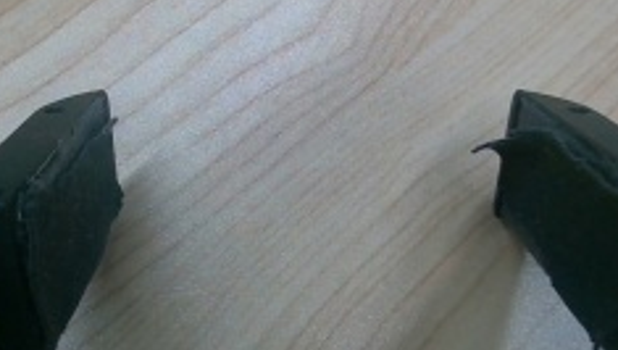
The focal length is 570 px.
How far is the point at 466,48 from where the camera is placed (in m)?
0.126

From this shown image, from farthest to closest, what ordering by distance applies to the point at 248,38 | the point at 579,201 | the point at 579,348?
the point at 248,38, the point at 579,348, the point at 579,201

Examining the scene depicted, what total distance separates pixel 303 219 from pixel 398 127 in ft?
0.091

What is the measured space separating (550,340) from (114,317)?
0.249 ft

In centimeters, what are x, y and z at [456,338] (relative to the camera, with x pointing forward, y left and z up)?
(10.3, -2.5, -2.8)

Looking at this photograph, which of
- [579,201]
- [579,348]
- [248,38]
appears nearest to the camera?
[579,201]

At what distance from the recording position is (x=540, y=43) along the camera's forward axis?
127 mm

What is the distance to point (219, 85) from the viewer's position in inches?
4.66

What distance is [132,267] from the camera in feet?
0.339

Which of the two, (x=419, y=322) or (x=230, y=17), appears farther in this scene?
(x=230, y=17)

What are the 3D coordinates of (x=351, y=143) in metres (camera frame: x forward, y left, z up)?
(0.115, -0.008, 0.006)

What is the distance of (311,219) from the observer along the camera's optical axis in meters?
0.109

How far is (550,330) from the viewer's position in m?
0.104

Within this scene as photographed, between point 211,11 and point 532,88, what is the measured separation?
0.071 m

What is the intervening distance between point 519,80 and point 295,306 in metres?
0.067

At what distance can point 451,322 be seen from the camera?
104mm

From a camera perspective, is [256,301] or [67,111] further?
[256,301]

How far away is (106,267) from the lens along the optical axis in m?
0.103

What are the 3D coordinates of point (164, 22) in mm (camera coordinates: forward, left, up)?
(123, 32, 34)

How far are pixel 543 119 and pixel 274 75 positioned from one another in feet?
0.179

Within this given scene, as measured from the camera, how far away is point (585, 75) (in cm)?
12.4

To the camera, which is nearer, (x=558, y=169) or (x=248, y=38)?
(x=558, y=169)

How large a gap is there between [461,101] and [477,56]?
1.2cm
